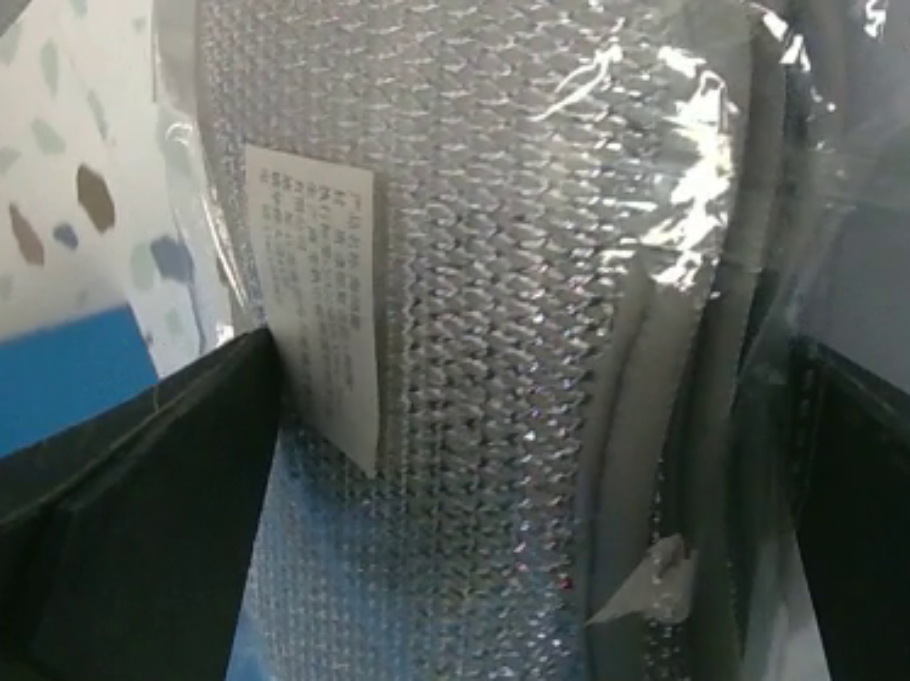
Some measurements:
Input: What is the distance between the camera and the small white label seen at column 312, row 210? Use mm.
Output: 123mm.
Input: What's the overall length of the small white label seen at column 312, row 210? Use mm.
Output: 37mm.
